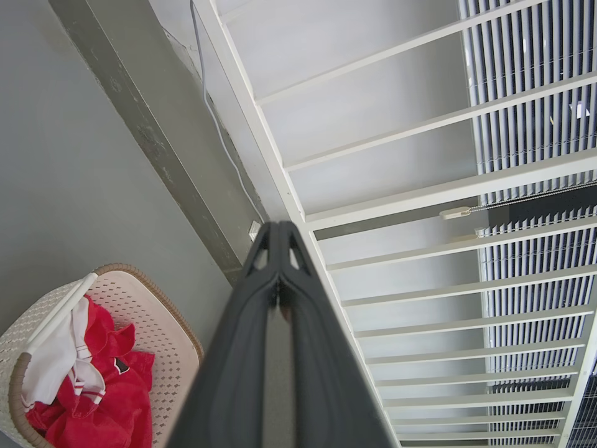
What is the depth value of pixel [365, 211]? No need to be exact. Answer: 34 in
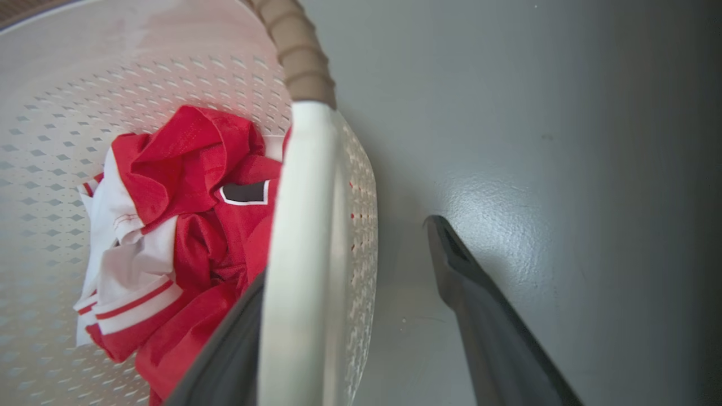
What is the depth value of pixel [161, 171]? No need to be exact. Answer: 7 in
